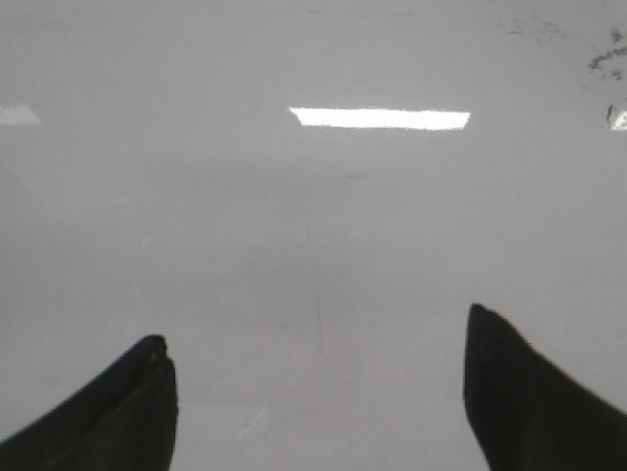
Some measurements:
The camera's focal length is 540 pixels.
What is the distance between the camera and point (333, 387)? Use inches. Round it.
14 in

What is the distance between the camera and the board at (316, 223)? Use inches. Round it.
14 in

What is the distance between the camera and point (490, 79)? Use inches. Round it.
13 in

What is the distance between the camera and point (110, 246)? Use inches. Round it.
14 in

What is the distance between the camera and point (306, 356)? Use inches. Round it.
14 in

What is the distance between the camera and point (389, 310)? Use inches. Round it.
14 in

